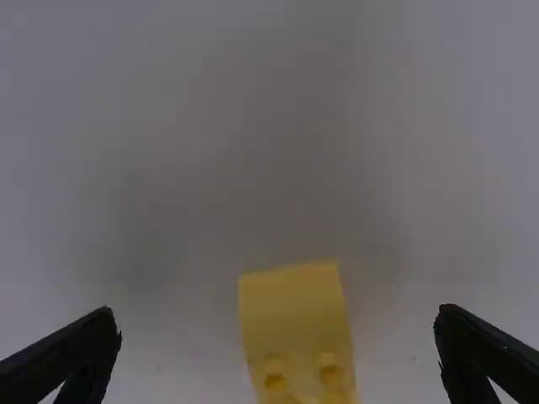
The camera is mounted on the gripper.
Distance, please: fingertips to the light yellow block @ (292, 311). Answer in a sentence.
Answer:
The straight-line distance between the gripper tips and the light yellow block @ (292, 311) is 7 millimetres.
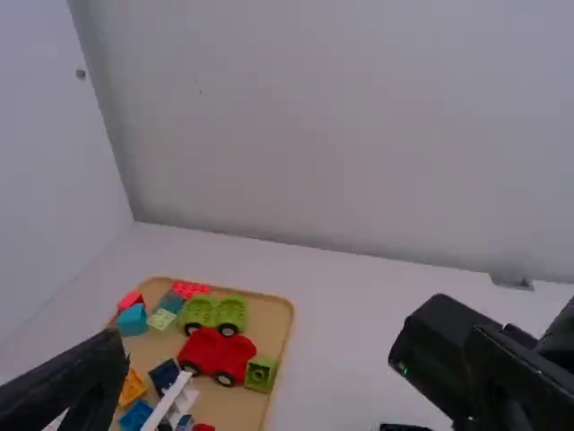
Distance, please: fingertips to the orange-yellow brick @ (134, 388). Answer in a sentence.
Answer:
The straight-line distance between the gripper tips and the orange-yellow brick @ (134, 388) is 413 millimetres.
